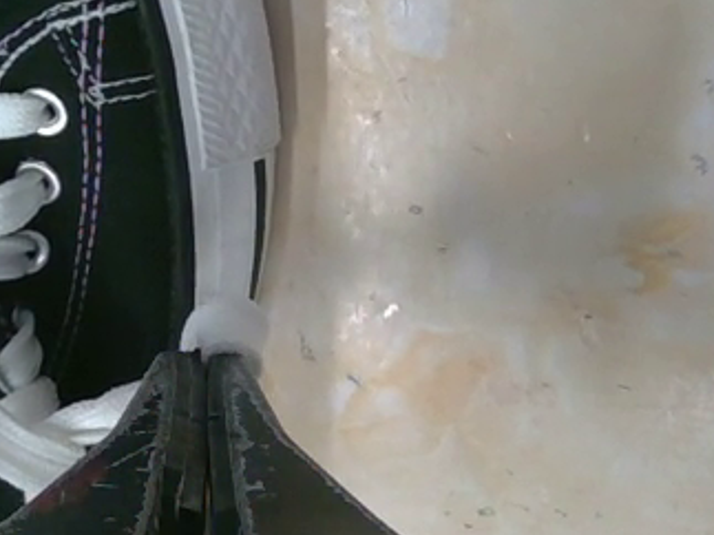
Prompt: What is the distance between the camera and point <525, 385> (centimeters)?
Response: 17.9 centimeters

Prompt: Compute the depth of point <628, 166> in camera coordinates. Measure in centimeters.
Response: 15.8 centimeters

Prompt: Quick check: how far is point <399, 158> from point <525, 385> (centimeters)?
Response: 4.7 centimeters

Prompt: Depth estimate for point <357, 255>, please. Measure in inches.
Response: 7.3 inches

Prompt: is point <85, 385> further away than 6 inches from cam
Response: yes

